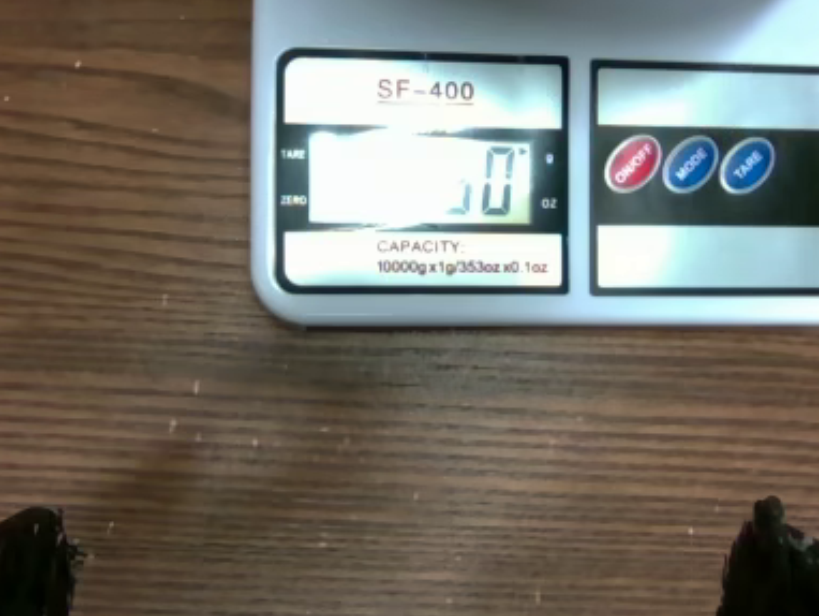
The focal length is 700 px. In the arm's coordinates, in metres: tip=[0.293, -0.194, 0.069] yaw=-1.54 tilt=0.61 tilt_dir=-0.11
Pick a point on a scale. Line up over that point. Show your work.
Scale: pixel (564, 97)
Where the gripper would land: (376, 490)
Offset right in the picture: about 0.042 m
Offset up in the picture: about 0.093 m
Picture right, in the arm's axes = (cos(yaw), sin(yaw)) = (cos(-1.54), sin(-1.54)) = (0.031, -1.000)
Picture up, in the arm's axes = (-sin(yaw), cos(yaw)) = (1.000, 0.031)
Move = offset right * picture right + offset up * picture up = 0.042 * (0.031, -1.000) + 0.093 * (1.000, 0.031) = (0.094, -0.039) m
New position = tip + move = (0.293, -0.194) + (0.094, -0.039) = (0.387, -0.233) m
Length of the move = sqrt(0.094^2 + (-0.039)^2) = 0.102 m
Lined up before moving (within 0.02 m)? 0.102 >= 0.02, so no
